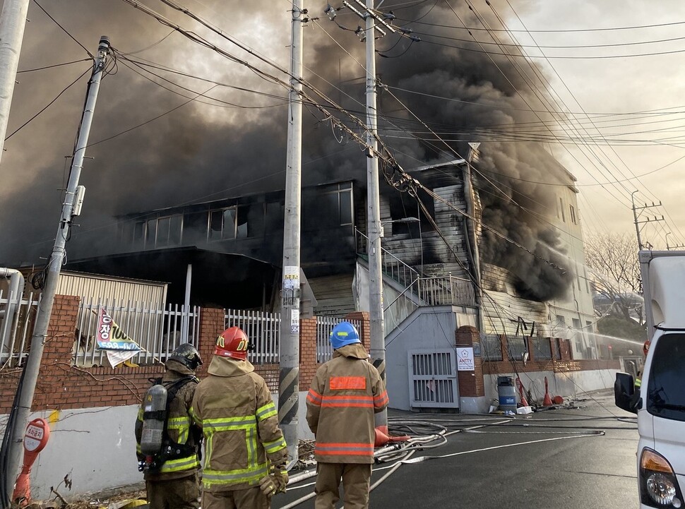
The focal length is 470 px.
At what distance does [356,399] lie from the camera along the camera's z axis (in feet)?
11.3

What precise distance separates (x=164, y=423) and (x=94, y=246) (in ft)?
65.8

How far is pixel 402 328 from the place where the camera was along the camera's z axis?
48.8 feet

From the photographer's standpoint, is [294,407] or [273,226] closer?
[294,407]

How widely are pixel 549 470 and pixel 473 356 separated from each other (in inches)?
285

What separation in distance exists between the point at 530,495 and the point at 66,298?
564cm

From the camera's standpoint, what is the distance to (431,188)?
65.7 ft

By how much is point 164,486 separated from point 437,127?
2134 cm

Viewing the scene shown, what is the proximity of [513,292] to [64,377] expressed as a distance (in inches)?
755

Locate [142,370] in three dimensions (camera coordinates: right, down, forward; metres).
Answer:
(-2.58, 1.49, 6.07)

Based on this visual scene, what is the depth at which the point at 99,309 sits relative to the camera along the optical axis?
19.4 feet

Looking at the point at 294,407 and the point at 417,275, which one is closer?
the point at 294,407

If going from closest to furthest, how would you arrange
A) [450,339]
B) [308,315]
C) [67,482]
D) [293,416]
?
[67,482]
[293,416]
[450,339]
[308,315]

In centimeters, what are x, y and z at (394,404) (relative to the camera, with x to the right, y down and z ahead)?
(158, 459, 1436)

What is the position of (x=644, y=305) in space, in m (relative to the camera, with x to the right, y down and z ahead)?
(2.41, 0.41, 3.76)

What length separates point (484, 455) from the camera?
724cm

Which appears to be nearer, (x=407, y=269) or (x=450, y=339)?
(x=450, y=339)

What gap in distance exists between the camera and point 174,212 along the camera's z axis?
2227cm

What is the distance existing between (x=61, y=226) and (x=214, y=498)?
12.5 feet

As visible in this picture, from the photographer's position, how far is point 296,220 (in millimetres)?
6910

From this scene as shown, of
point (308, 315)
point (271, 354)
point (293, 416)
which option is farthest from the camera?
point (308, 315)

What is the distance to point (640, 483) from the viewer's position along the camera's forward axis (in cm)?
259

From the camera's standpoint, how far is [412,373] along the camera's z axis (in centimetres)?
1414
